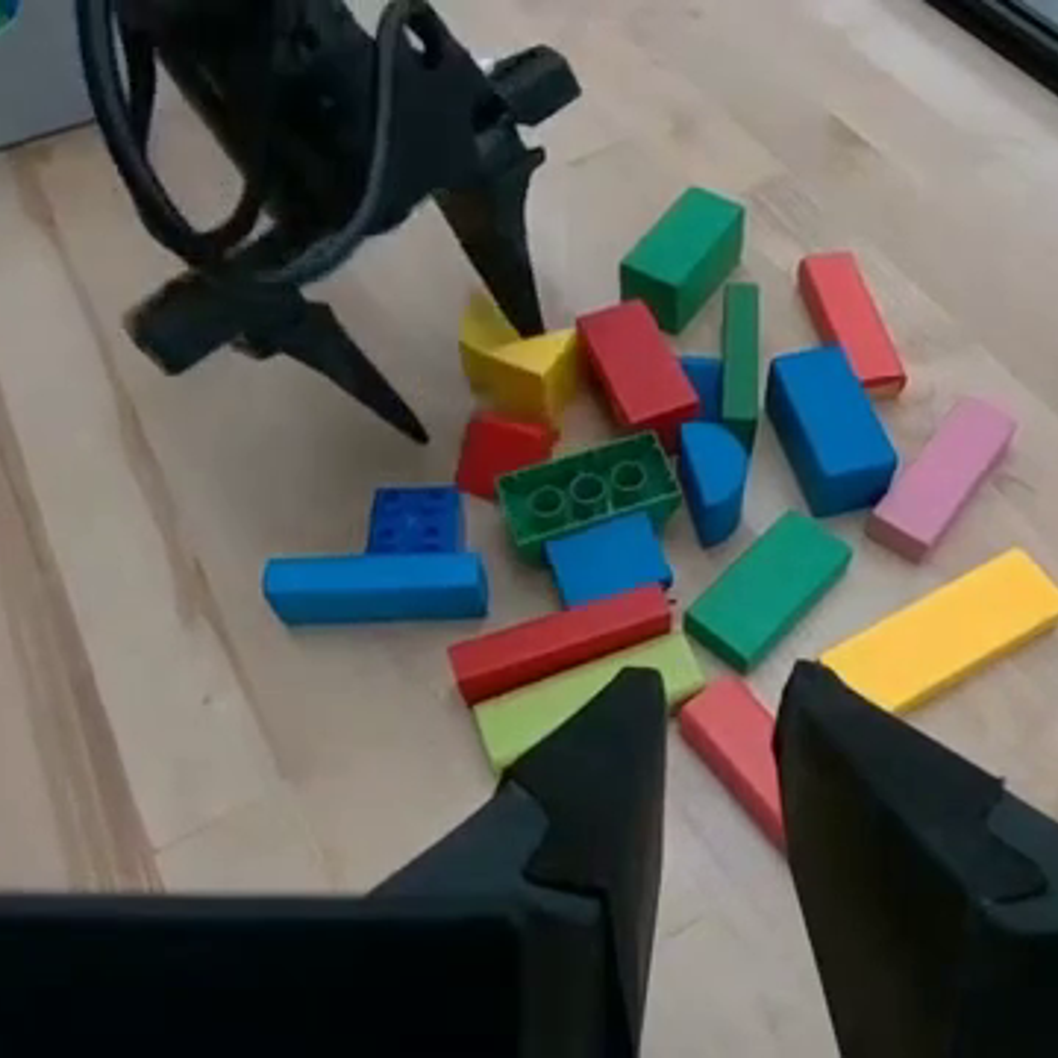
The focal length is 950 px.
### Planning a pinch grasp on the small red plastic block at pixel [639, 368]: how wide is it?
0.031 meters

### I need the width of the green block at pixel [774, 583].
0.030 meters

